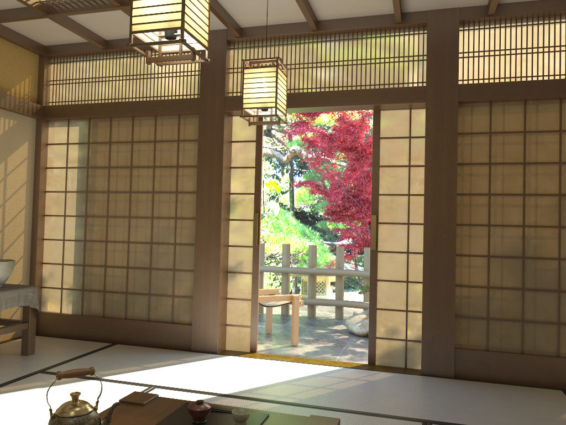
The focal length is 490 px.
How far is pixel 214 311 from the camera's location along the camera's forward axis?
4487mm

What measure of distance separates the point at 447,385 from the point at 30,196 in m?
4.34

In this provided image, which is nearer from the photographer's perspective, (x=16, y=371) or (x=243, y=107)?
(x=243, y=107)

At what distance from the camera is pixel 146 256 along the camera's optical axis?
4.80 m

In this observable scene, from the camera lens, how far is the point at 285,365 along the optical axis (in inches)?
163

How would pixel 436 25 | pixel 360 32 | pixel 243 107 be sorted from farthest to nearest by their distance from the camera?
pixel 360 32 → pixel 436 25 → pixel 243 107

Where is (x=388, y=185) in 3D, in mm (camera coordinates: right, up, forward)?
(928, 240, 4296)

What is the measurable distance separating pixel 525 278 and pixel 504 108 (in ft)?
4.47

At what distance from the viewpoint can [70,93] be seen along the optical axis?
5119 mm

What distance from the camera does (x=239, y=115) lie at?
470cm

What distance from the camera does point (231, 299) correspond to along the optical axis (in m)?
4.65

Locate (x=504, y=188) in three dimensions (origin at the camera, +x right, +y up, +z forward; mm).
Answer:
(1780, 193, 3940)

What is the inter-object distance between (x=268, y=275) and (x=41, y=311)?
232 inches

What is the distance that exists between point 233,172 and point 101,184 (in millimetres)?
1397

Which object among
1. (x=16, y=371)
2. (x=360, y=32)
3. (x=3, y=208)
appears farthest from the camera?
(x=3, y=208)

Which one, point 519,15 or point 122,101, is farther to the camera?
point 122,101

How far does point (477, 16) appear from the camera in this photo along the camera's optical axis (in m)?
3.96

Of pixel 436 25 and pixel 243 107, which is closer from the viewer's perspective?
pixel 243 107

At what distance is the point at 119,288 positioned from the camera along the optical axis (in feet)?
16.0

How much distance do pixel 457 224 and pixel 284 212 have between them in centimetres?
673

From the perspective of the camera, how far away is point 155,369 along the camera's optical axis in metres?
3.92

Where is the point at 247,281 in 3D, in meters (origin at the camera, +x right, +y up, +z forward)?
(-0.34, -0.65, 4.62)

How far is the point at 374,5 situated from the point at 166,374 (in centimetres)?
338
